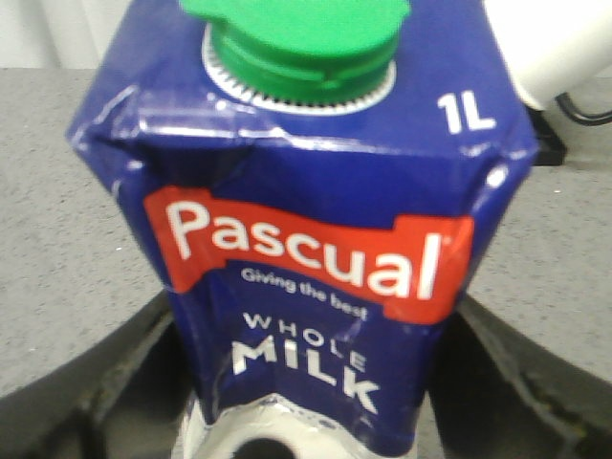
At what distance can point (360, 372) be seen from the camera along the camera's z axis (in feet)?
0.29

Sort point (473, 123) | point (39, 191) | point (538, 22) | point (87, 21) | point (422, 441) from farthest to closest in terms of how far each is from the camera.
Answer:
1. point (87, 21)
2. point (39, 191)
3. point (538, 22)
4. point (422, 441)
5. point (473, 123)

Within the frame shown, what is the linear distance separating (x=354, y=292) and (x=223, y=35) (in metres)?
0.04

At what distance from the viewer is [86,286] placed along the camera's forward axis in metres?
0.29

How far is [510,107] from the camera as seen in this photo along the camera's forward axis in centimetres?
6.3

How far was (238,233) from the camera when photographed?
0.235 feet

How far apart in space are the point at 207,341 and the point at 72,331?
0.21 metres

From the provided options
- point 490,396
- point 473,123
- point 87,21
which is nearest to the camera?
point 473,123

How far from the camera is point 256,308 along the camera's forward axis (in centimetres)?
8.4

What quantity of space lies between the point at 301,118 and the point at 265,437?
8.1 cm

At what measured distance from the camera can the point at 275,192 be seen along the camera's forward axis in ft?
0.21

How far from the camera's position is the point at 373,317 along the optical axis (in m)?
0.08

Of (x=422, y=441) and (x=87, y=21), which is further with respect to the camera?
(x=87, y=21)

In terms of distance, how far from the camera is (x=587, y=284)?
292mm

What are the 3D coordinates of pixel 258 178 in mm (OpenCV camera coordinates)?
(-7, -4, 63)

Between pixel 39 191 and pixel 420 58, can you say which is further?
pixel 39 191

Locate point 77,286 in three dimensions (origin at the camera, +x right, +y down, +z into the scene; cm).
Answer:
(-14.2, 4.8, 29.3)

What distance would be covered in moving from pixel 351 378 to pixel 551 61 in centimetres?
28.6

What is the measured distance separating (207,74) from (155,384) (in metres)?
0.06

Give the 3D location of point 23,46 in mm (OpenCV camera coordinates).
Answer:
(-312, -178, 519)

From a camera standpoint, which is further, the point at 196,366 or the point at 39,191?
the point at 39,191

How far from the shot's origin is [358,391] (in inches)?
3.70

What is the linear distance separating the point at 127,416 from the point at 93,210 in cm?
29.6
